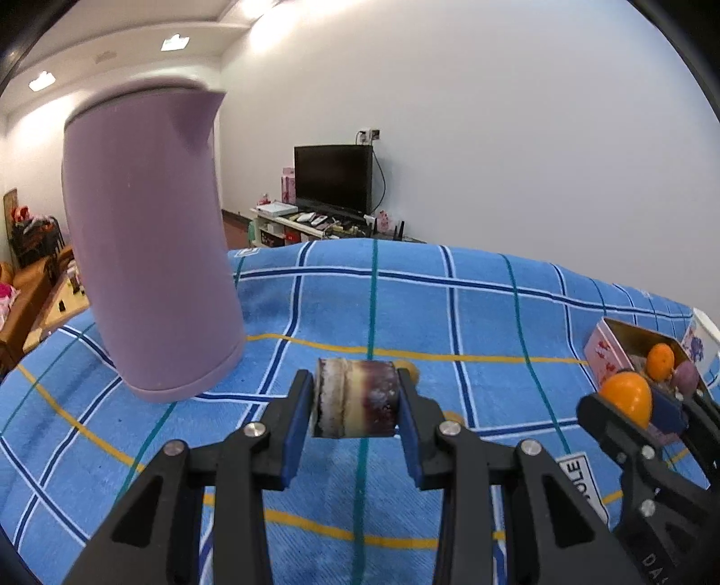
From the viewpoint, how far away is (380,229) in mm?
1516

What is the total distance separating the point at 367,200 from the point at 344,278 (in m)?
1.454

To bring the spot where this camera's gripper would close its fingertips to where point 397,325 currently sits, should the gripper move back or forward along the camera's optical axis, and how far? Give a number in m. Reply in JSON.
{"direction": "forward", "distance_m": 0.119}

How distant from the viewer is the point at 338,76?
1.471 metres

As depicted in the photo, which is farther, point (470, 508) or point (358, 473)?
point (358, 473)

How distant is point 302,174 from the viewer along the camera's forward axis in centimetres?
190.8

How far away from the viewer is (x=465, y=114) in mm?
1057

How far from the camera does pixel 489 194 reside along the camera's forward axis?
116.5cm

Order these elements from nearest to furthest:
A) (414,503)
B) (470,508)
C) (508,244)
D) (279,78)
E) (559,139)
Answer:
1. (470,508)
2. (414,503)
3. (559,139)
4. (508,244)
5. (279,78)

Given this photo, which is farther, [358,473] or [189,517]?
[358,473]

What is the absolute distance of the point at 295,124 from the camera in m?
1.978

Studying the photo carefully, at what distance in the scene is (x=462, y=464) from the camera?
0.201 feet

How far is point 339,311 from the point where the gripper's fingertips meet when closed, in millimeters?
134

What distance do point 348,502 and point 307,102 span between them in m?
2.458

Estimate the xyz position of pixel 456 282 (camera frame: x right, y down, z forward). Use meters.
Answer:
(0.108, -0.026, 0.270)

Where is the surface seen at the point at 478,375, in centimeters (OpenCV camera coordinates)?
(10.8, 5.8, 21.6)

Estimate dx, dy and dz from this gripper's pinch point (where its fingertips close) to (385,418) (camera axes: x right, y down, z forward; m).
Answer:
(0.013, 0.008, -0.029)

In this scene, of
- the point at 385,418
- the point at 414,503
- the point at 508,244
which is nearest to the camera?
the point at 385,418

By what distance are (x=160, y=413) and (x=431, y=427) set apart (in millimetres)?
199

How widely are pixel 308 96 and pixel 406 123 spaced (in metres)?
1.042

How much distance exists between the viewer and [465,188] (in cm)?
124.3

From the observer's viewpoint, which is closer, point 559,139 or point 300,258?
point 300,258

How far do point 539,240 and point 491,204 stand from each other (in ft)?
0.986

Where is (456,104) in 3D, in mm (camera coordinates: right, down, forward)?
(537, -1055, 1062)

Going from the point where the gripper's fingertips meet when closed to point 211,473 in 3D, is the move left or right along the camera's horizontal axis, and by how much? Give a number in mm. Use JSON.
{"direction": "left", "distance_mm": 42}

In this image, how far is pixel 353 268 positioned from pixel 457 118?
1358 mm

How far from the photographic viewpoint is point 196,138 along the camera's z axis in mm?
128
